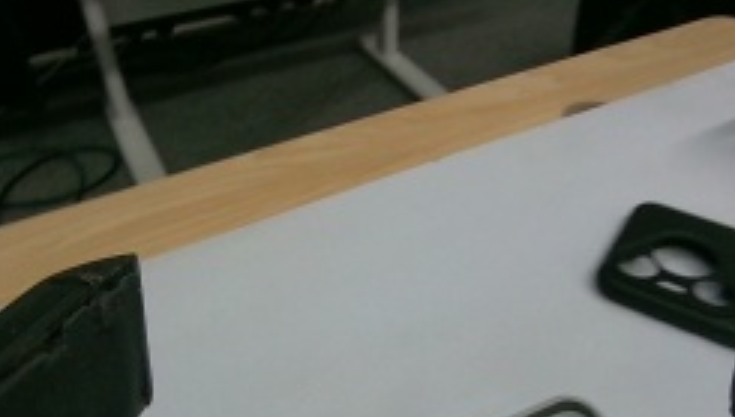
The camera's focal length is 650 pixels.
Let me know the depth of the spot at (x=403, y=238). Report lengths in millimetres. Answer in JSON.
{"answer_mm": 339}
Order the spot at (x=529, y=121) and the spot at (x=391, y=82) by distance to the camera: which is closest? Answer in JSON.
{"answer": "spot at (x=529, y=121)"}
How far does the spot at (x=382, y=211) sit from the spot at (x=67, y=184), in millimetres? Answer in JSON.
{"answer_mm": 1314}
